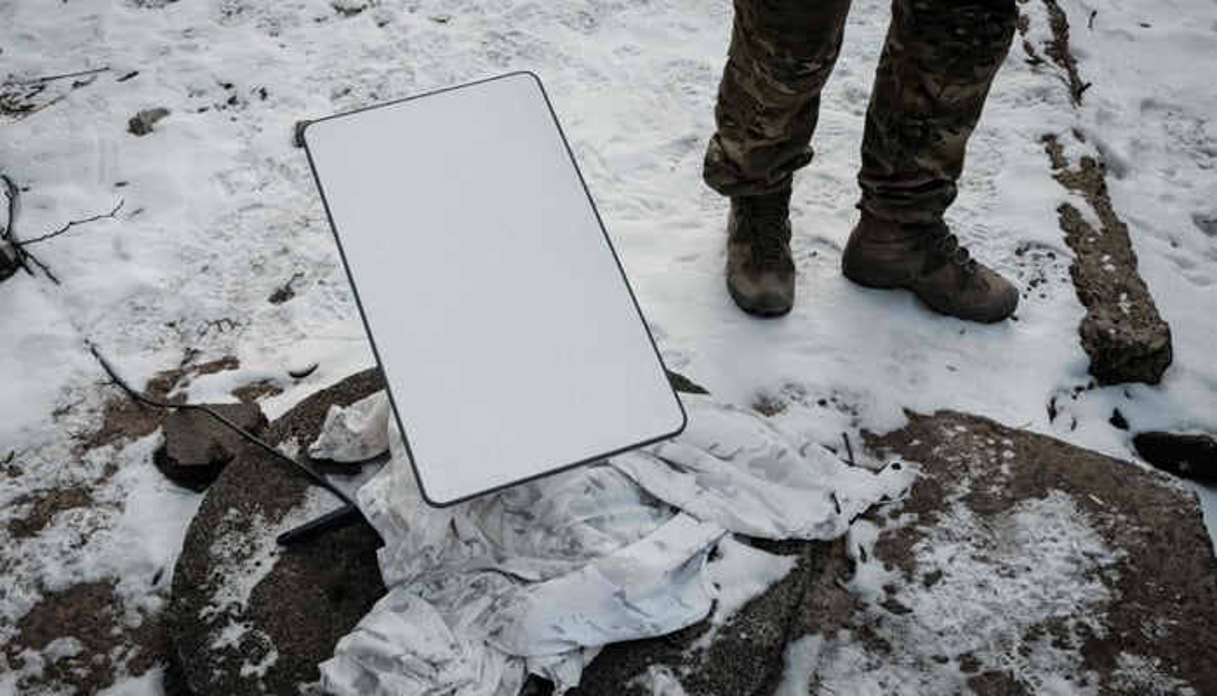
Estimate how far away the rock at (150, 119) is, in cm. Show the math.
Endpoints: (127, 130), (169, 110)
True span ~ 15.7 cm
Span in pixels = sqrt((169 - 127)**2 + (130 - 110)**2) = 47 px
Focal length ~ 950 px
Distance = focal length * true span / span in pixels = 950 * 15.7 / 47 = 317.3 cm
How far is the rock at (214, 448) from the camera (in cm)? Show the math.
Endpoints: (161, 425), (266, 425)
True span ~ 26.1 cm
Span in pixels = 266 - 161 = 105 px
Distance = focal length * true span / span in pixels = 950 * 26.1 / 105 = 236.1 cm
